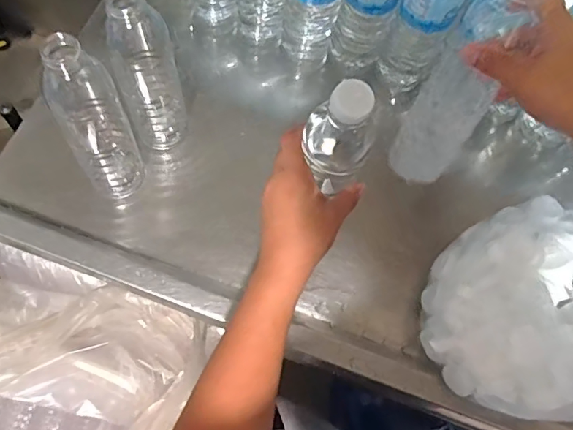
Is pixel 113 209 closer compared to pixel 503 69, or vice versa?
pixel 503 69

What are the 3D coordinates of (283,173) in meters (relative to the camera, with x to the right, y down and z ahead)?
(-0.003, -0.035, 0.406)

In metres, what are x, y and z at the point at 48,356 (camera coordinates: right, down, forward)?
(-0.323, 0.192, 0.621)

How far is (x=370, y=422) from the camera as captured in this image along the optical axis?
1.02 m

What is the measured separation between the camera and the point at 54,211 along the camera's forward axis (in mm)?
511

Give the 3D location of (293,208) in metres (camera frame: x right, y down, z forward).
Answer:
(0.005, -0.006, 0.401)

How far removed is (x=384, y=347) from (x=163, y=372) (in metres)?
0.30

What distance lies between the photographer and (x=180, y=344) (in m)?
0.65

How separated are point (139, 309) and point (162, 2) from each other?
1.392 feet

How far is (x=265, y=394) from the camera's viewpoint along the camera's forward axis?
357 mm

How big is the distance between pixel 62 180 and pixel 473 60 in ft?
1.47

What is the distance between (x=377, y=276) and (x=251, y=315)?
19.6cm

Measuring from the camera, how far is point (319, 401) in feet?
3.71

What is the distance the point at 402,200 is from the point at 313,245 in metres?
0.20

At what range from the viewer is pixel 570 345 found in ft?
1.38

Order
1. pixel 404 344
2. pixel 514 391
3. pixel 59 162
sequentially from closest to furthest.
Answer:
pixel 514 391, pixel 404 344, pixel 59 162

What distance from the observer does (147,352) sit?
63.2 centimetres

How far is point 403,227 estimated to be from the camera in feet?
1.81

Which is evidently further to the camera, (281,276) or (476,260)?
(476,260)

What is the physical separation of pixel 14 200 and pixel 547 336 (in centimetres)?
54.3

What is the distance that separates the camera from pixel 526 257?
1.494ft

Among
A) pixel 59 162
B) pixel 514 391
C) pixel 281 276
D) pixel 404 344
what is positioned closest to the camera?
pixel 281 276

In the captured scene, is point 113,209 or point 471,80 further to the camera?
point 113,209
